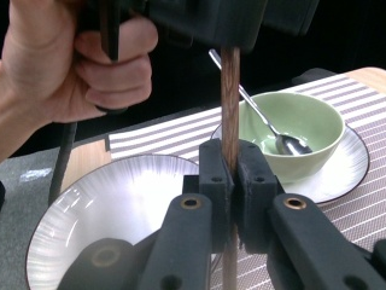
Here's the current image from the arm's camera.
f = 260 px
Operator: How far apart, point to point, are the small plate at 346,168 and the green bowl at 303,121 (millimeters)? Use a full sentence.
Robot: Measured point to point, the small plate at 346,168 and the green bowl at 303,121 are 74 mm apart.
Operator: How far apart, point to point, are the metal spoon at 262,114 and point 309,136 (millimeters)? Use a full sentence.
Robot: Measured point to point, the metal spoon at 262,114 and point 309,136 are 64 mm apart.
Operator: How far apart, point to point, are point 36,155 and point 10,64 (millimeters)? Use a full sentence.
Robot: Measured point to point, point 36,155 and point 10,64 are 1628 mm apart.
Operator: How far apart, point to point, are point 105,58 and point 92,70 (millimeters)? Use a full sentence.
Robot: Measured point to point, point 105,58 and point 92,70 are 14 mm apart.
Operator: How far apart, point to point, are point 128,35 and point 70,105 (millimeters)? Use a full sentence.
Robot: Measured point to point, point 128,35 and point 70,105 are 75 mm apart.
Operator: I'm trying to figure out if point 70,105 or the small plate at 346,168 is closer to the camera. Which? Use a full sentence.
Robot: Between point 70,105 and the small plate at 346,168, the one more in the foreground is point 70,105.
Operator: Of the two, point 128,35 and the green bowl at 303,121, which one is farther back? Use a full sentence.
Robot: Looking at point 128,35 and the green bowl at 303,121, the one further back is the green bowl at 303,121.
